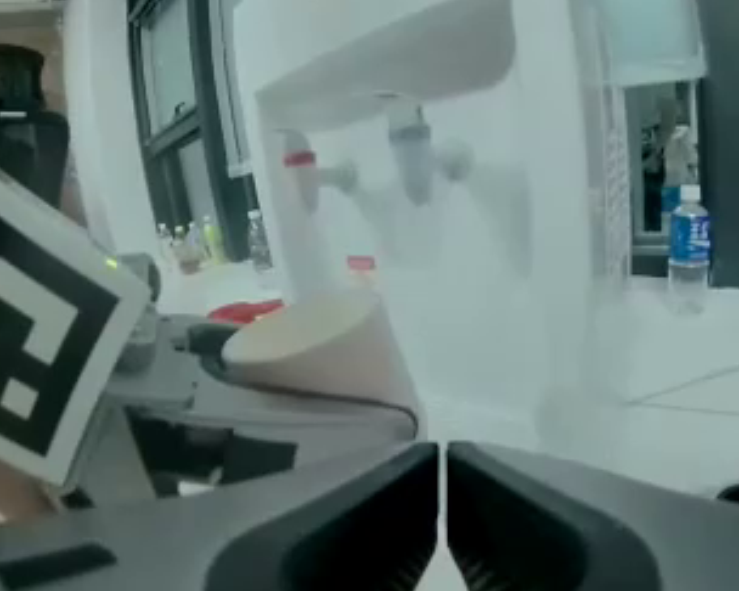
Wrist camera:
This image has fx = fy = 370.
**Question:** Distance, the spot at pixel x=555, y=52 to the spot at pixel x=433, y=305 (mm)? Roughly is fine. Return JSON.
**Answer:** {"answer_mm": 190}

**Question:** Where in the image can you see the dispenser? Return JSON.
**Answer:** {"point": [404, 127]}

